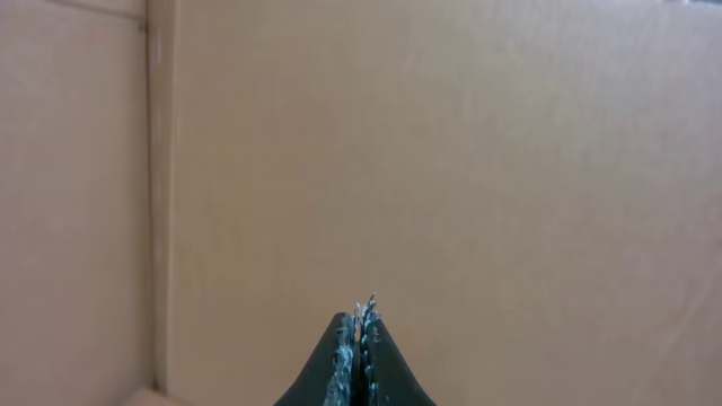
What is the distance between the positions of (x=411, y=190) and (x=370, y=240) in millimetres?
89

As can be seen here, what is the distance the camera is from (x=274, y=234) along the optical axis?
1.758 ft

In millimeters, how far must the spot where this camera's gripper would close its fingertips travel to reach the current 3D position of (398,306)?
423

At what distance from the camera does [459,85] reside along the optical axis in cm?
41.4

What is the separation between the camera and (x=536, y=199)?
41.6 centimetres

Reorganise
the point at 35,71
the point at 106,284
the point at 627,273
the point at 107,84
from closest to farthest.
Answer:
the point at 627,273 < the point at 35,71 < the point at 107,84 < the point at 106,284

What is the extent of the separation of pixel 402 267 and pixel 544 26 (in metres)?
0.320

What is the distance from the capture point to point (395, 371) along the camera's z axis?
6.5cm

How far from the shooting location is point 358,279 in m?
0.510

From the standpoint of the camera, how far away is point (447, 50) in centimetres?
41.0

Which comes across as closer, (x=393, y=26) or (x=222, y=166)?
(x=393, y=26)

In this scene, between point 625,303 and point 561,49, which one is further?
point 625,303

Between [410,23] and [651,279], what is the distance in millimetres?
391

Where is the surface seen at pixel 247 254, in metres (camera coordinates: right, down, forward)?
(-0.175, 0.077, 0.560)

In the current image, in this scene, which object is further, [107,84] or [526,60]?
[107,84]

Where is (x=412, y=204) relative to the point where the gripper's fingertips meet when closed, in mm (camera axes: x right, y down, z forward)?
(64, -32, 366)

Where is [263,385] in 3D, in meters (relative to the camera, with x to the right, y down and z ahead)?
(-0.167, 0.306, 0.615)

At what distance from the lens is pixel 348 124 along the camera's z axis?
464 millimetres

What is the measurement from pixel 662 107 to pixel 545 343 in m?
0.293

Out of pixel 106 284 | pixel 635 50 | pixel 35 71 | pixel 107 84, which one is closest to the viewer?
pixel 635 50

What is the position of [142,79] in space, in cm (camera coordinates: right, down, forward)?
(-33.7, -19.1, 55.8)

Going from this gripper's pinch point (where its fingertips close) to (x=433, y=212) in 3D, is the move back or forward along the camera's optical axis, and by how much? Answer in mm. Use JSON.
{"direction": "forward", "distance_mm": 361}

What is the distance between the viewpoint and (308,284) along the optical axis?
0.538 meters

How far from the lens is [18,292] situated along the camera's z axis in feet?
1.548

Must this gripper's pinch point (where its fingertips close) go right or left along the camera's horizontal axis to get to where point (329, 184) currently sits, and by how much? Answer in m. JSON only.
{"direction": "left", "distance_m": 0.042}

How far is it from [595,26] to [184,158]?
0.552 meters

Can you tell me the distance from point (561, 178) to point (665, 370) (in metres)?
0.253
